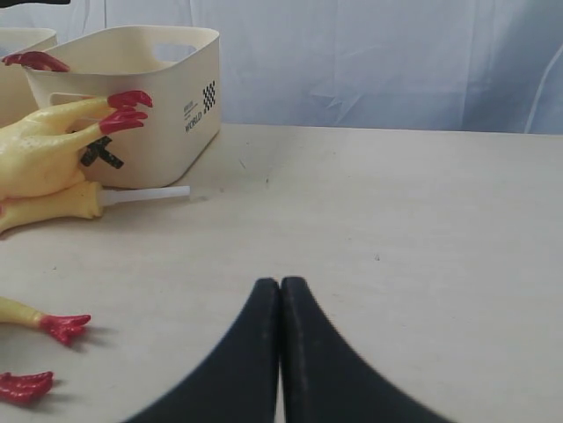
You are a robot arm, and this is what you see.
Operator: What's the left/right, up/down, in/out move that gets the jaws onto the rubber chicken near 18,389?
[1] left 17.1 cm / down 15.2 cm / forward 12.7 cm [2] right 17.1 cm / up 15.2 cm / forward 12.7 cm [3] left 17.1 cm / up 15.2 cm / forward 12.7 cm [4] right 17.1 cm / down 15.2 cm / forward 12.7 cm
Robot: [1] left 17.1 cm / down 15.2 cm / forward 12.7 cm
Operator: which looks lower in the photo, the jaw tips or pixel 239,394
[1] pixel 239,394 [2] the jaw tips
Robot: [1] pixel 239,394
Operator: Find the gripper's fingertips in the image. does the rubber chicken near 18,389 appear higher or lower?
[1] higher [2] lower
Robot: [2] lower
